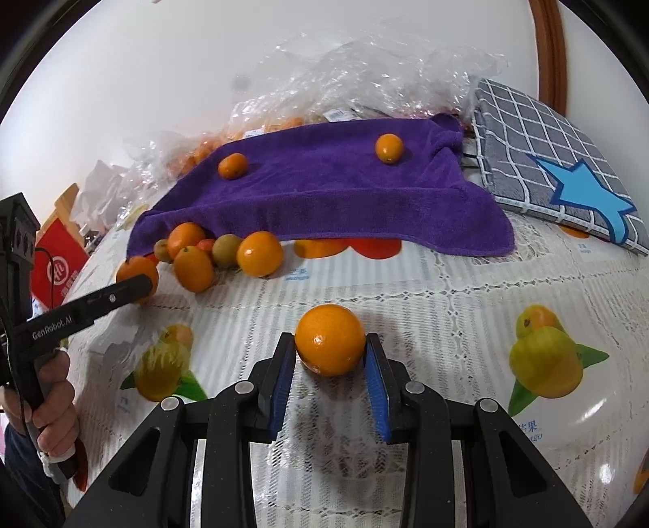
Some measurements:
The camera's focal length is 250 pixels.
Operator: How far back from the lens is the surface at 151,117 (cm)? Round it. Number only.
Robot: 42
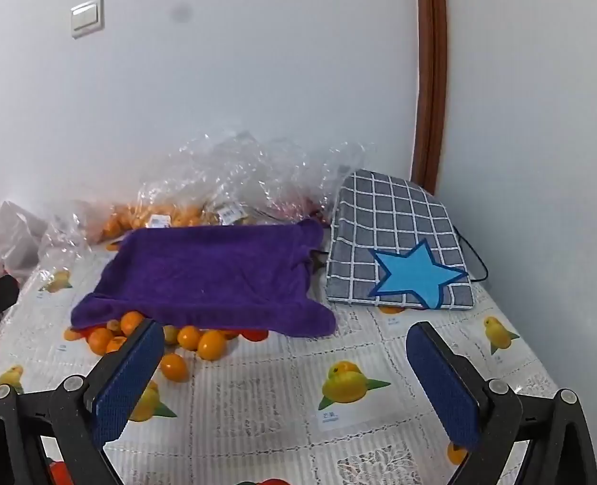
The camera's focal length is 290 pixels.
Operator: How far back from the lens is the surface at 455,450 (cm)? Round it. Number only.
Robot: 22
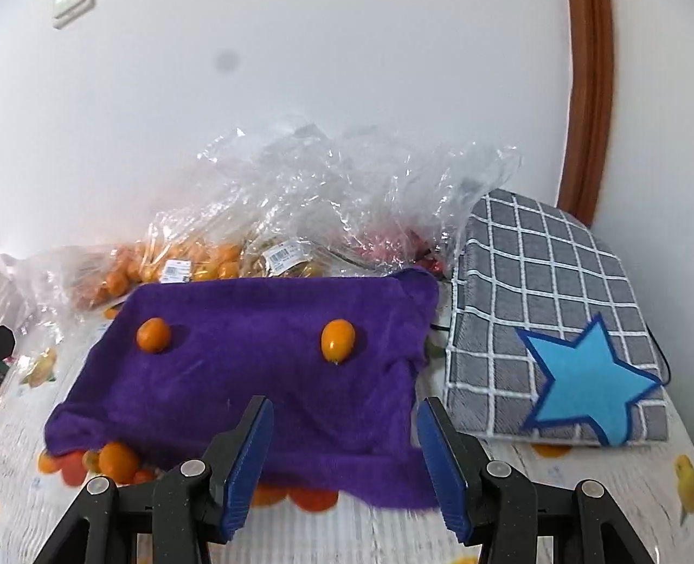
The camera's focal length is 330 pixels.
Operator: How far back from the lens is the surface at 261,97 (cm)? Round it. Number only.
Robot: 41
